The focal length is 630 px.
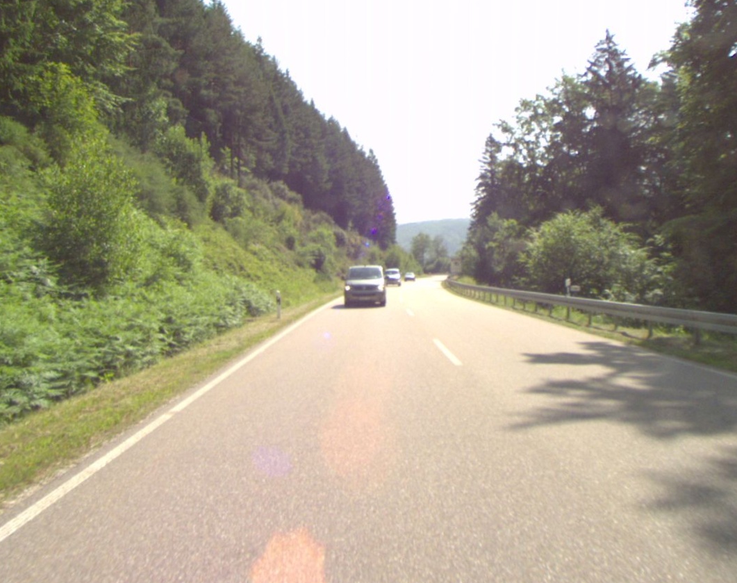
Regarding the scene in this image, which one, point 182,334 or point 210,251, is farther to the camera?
point 210,251

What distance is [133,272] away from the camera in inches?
598

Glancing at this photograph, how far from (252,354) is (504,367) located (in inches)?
217

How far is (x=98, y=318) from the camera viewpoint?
13.0 m

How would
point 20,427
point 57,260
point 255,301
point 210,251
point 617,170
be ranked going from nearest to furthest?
1. point 20,427
2. point 57,260
3. point 255,301
4. point 210,251
5. point 617,170

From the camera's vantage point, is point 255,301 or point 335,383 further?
point 255,301

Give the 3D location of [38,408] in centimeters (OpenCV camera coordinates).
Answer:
(-487, 173, 924)

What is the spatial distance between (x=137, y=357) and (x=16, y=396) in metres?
3.91

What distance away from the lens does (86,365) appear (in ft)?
34.4

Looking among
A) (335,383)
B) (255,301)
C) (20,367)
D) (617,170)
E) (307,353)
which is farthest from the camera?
(617,170)

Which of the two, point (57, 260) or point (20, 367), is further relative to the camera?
point (57, 260)

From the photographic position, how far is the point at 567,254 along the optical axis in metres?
38.2

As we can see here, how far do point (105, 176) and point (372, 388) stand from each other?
10.3m

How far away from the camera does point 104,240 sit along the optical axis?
14.6m

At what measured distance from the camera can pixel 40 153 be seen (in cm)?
2033

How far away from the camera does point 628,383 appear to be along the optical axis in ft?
30.1

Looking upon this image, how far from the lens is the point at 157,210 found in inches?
1203

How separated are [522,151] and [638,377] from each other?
68759 mm

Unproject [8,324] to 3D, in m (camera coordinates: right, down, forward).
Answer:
(-5.64, 0.52, 9.78)

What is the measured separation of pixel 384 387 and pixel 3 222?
35.9 ft

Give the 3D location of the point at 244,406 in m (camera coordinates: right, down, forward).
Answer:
(-1.61, 1.48, 8.21)

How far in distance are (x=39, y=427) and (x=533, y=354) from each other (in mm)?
8805

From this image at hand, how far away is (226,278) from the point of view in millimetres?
28058
